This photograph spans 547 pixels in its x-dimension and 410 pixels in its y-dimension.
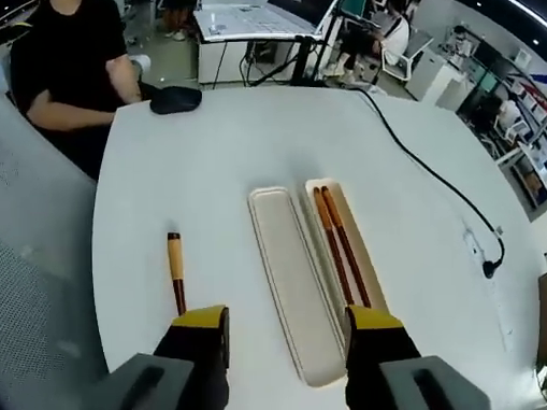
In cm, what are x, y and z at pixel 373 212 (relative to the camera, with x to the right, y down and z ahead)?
(14.6, 1.1, 31.1)

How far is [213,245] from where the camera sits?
248 millimetres

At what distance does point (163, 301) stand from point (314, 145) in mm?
320

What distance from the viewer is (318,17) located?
39.0 centimetres

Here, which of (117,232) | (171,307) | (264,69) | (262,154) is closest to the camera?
(171,307)

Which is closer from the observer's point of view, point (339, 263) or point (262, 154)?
point (339, 263)

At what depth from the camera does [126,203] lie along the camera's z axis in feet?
0.84

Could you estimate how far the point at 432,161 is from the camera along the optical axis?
426mm

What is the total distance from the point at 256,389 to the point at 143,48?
3.61m

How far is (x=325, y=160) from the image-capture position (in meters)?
0.35

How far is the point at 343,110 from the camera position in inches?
18.21

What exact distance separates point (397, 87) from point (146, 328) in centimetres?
352.0

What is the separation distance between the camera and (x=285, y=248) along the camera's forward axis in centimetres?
25.9

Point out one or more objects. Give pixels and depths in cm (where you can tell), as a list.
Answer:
- seated person (77, 58)
- tray (364, 260): 24.3 cm
- spoon (176, 268): 21.9 cm
- table (249, 150): 34.1 cm
- lid (293, 279): 23.9 cm
- black cable (435, 174)

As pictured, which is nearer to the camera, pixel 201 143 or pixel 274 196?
pixel 274 196

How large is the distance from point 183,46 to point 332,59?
6.313ft

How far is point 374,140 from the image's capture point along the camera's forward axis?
0.42 metres

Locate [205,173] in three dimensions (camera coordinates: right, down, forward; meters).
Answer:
(-0.093, -0.043, 0.303)
